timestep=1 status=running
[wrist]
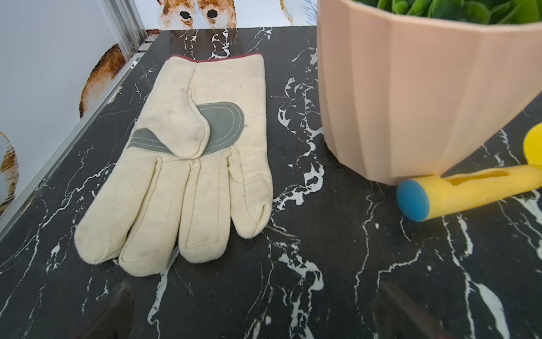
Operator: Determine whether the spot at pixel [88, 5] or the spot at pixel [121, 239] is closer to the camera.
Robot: spot at pixel [121, 239]
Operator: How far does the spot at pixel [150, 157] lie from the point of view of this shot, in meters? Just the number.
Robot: 0.213
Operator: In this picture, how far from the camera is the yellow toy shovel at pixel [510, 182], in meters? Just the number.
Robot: 0.176
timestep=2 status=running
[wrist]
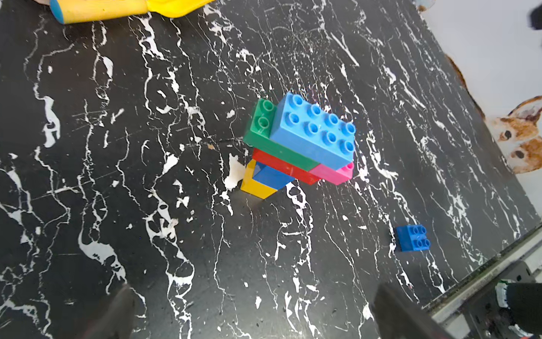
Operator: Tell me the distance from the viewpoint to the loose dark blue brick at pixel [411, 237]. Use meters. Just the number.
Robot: 0.357
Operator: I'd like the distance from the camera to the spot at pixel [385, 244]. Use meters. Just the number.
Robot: 0.359
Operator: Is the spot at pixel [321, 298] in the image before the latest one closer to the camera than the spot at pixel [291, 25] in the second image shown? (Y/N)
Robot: Y.
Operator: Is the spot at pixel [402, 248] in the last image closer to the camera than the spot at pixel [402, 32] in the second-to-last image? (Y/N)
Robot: N.
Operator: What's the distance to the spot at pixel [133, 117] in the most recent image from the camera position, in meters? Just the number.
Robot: 0.262
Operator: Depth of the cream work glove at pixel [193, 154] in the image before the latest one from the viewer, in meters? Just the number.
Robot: 0.210
